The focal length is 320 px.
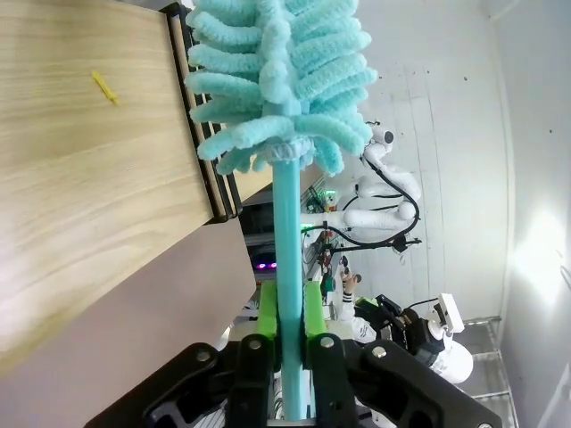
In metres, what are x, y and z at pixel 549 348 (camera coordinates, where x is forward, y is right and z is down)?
(2.098, 2.373, 1.169)

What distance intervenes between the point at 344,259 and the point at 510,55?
245.4 cm

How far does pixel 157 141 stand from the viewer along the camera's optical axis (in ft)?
0.731

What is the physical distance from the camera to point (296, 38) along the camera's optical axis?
107 millimetres

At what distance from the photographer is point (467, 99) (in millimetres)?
2673

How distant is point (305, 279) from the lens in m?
2.126

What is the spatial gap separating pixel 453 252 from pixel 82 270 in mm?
3762

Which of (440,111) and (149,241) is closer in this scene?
(149,241)

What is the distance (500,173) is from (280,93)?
352.3 centimetres

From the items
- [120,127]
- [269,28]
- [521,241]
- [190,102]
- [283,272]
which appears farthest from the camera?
[521,241]

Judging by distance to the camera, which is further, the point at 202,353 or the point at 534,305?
the point at 534,305

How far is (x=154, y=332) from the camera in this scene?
618 mm

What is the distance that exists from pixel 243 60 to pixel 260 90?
14mm

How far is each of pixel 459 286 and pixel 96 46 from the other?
4069 millimetres

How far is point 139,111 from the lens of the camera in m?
0.205

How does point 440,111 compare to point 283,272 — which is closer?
point 283,272

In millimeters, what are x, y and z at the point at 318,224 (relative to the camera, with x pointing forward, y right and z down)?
(2004, 181, 26)

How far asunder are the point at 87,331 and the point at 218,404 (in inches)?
19.58

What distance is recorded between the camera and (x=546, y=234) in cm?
220.6

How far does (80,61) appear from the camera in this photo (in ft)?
0.502

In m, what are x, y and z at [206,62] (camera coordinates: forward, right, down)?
(0.105, -0.030, -0.057)

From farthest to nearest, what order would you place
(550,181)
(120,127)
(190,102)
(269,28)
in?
(550,181)
(190,102)
(120,127)
(269,28)

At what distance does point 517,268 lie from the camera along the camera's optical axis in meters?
2.896
